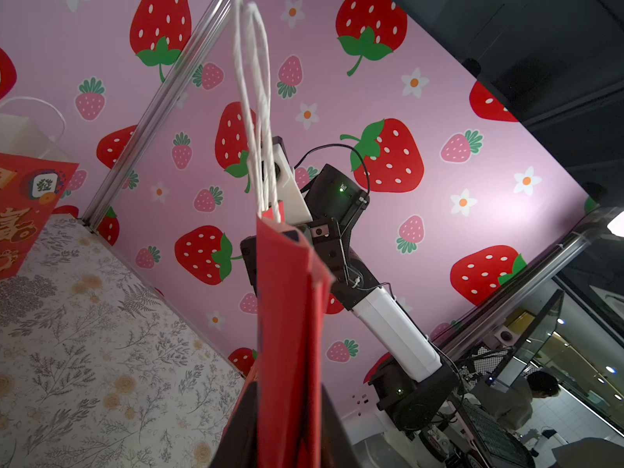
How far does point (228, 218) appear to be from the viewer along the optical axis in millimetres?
726

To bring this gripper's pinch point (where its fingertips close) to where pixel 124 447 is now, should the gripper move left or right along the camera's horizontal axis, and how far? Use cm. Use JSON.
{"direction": "left", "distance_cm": 30.5}

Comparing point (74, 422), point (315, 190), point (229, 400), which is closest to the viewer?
point (315, 190)

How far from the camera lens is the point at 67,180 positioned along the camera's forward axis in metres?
0.431

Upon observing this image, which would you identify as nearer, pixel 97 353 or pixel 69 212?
pixel 97 353

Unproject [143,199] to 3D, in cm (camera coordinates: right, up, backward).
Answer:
(-50.9, 9.6, -75.3)

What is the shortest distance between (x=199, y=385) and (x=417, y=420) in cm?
47.3

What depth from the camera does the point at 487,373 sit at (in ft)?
1.710

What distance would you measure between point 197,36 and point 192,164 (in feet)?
0.962

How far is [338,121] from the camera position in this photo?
25.84 inches

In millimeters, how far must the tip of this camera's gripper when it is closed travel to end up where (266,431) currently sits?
32

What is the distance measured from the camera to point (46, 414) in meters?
0.361

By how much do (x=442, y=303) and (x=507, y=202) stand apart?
0.266 m

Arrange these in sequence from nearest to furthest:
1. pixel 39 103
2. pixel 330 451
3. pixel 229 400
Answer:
pixel 330 451 → pixel 39 103 → pixel 229 400

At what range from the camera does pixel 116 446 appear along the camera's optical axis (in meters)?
0.395

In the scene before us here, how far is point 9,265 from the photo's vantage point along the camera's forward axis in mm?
443

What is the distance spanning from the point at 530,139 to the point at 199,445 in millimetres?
914

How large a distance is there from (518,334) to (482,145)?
41.4 centimetres

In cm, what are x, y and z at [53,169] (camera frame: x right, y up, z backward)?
(-41.7, 9.8, -39.4)

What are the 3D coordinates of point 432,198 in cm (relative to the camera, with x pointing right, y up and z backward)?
(28.5, 7.7, -65.1)

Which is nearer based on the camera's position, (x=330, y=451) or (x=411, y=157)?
(x=330, y=451)

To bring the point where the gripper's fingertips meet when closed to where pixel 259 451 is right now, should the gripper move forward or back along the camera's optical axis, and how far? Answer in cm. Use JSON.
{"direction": "back", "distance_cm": 3.4}

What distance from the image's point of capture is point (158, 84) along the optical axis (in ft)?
2.178

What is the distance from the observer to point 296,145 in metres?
0.679

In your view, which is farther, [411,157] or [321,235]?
[411,157]

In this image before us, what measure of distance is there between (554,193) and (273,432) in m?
0.792

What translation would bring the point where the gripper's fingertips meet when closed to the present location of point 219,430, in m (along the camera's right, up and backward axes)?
(-0.196, -0.349, -0.452)
